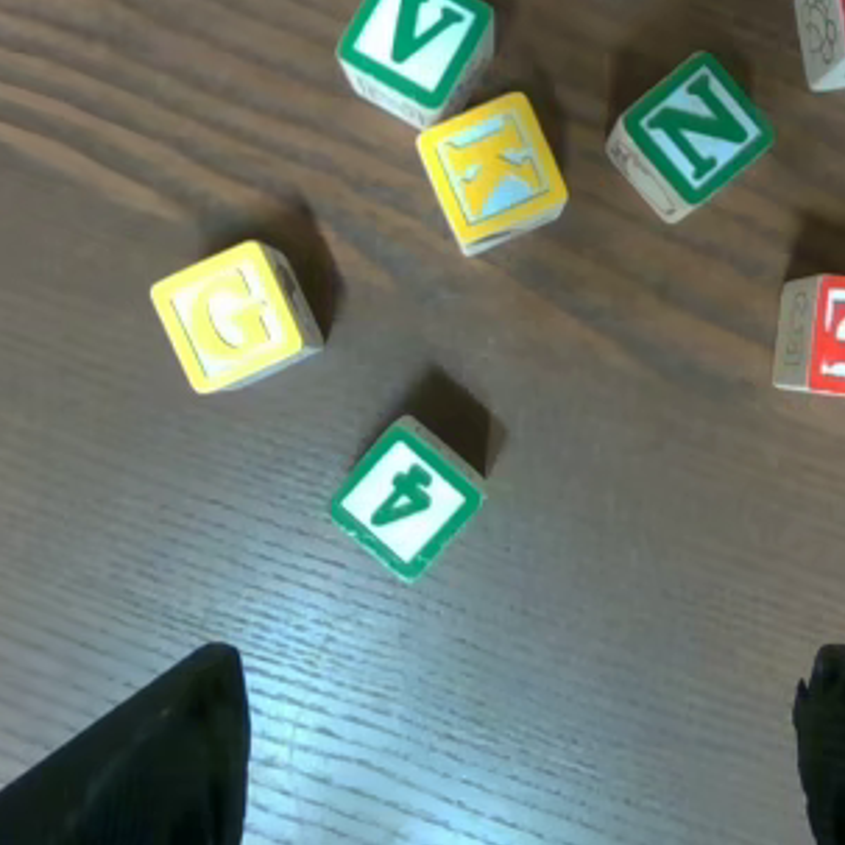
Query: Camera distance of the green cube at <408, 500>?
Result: 22.8 cm.
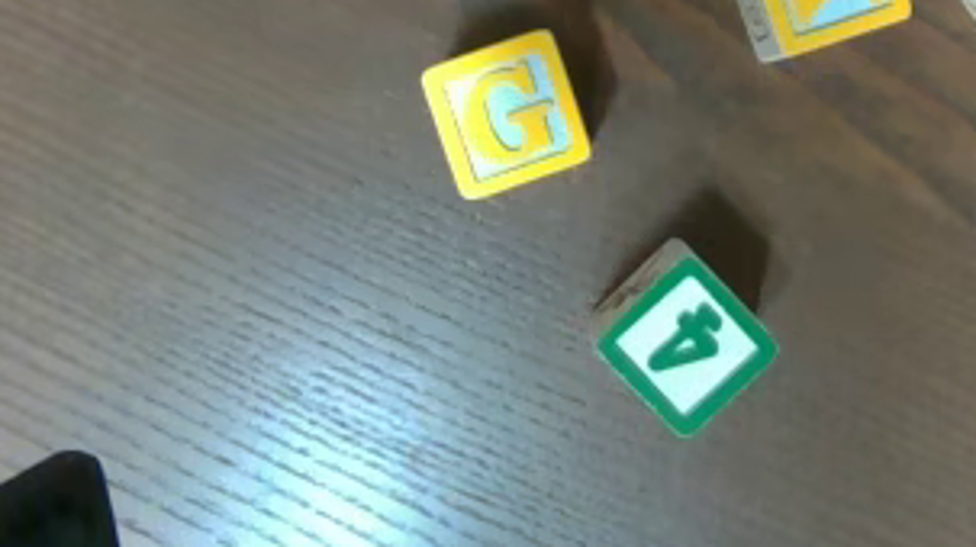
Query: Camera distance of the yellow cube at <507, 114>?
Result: 22.6 cm.
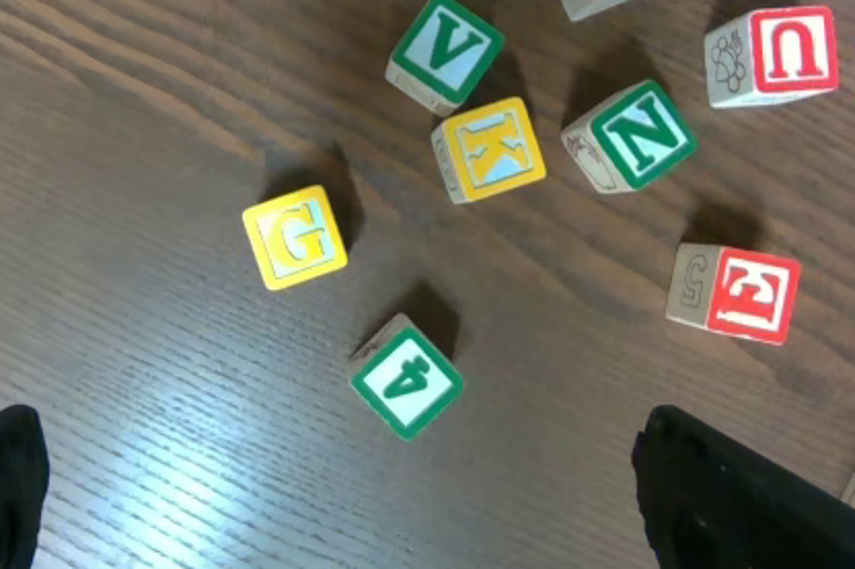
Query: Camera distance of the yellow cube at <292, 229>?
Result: 23.3 cm.
